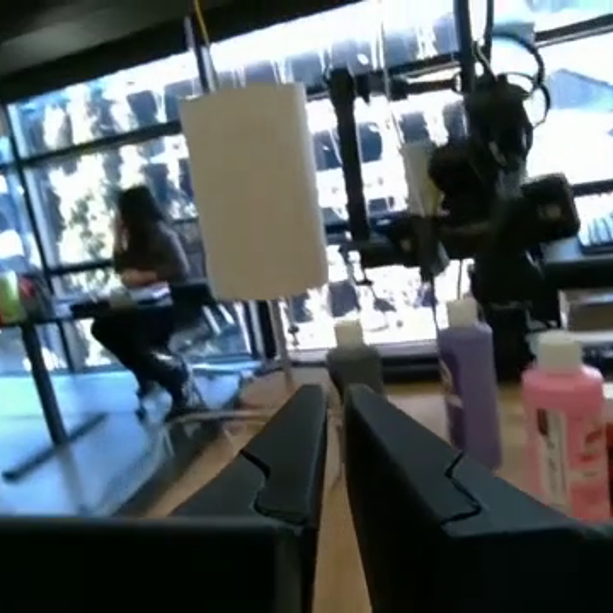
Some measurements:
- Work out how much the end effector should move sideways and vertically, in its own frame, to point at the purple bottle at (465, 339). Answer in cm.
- You'd move 15.7cm to the right and 13.8cm down.
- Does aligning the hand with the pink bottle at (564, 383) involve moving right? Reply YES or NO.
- YES
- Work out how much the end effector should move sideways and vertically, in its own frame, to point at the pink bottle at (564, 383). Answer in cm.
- Shift 17.6cm to the right and 11.2cm down.
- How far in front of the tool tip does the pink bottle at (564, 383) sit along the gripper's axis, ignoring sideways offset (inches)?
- 8.9in.
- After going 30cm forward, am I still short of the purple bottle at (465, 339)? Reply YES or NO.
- YES
